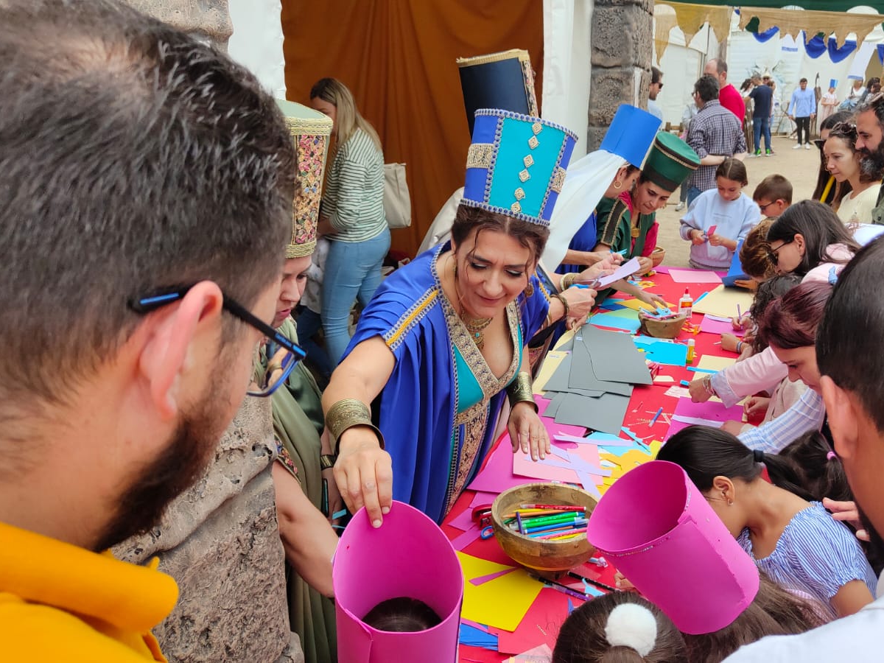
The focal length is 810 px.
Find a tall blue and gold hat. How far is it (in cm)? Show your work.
Location: (516, 164)
Opposite edges: (514, 113), (520, 219)
Size in pixels = sqrt((520 - 514)**2 + (219 - 113)**2) = 106 px
True size ~ 23.7 cm
Depth = focal length * true size / size in pixels = 810 * 23.7 / 106 = 181.1 cm
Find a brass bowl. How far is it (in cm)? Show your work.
Location: (540, 546)
Opposite edges: (499, 496), (587, 560)
Size in pixels = sqrt((587 - 499)**2 + (560 - 496)**2) = 109 px
True size ~ 20.0 cm
Depth = focal length * true size / size in pixels = 810 * 20.0 / 109 = 148.6 cm
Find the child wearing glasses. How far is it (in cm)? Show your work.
Location: (720, 219)
Opposite edges: (700, 268), (742, 162)
Size in pixels = sqrt((742 - 700)**2 + (268 - 162)**2) = 114 px
True size ~ 56.0 cm
Depth = focal length * true size / size in pixels = 810 * 56.0 / 114 = 397.9 cm
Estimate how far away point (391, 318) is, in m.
1.681
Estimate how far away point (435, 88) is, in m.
3.918
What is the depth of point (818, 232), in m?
2.461
